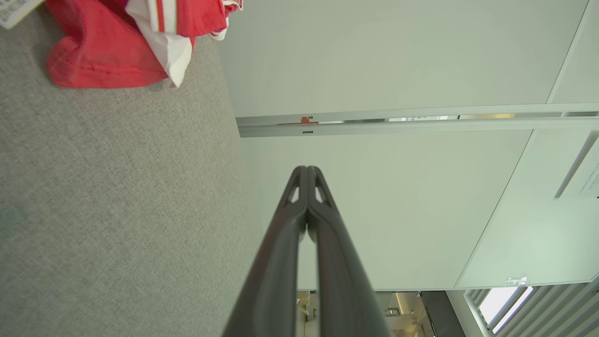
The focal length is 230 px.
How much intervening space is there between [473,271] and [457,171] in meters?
0.623

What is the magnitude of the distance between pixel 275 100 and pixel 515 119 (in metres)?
0.734

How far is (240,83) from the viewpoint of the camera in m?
0.688

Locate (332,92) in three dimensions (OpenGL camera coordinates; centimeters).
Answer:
(10.2, 20.6, -68.9)

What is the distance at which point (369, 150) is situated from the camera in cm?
78.5

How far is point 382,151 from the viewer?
2.570 ft

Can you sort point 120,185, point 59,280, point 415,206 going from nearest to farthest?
point 59,280 < point 120,185 < point 415,206

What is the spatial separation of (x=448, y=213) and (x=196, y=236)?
967mm

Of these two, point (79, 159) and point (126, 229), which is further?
point (126, 229)

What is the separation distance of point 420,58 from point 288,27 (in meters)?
0.370

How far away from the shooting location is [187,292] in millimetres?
242

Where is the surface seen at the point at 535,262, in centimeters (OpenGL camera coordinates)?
(109.9, -47.7, -99.9)

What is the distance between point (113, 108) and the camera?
0.162m

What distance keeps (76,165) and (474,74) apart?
843mm

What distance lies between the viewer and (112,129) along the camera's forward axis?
0.160m

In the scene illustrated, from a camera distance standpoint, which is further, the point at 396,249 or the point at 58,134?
the point at 396,249

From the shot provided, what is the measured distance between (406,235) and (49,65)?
112.6 cm

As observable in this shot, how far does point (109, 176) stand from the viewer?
0.158 m

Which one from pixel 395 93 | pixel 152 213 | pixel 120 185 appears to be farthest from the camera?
pixel 395 93

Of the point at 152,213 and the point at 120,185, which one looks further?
the point at 152,213

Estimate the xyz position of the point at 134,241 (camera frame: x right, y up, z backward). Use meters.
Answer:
(-0.132, -0.065, -0.177)

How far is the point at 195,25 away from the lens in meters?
0.155

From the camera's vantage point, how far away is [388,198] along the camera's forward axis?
2.907 ft
